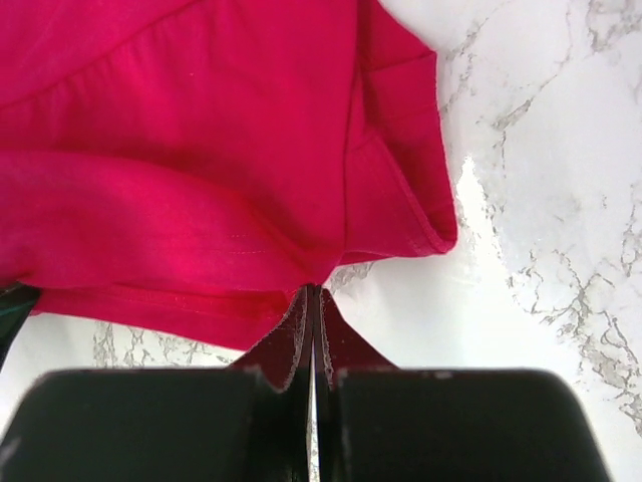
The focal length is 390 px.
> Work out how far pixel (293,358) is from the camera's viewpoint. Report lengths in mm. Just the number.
82
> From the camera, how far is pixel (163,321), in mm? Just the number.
207
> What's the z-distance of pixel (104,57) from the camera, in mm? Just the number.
186
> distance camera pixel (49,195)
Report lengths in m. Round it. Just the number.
0.20
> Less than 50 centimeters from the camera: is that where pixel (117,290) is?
yep
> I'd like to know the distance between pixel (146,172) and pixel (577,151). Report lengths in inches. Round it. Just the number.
7
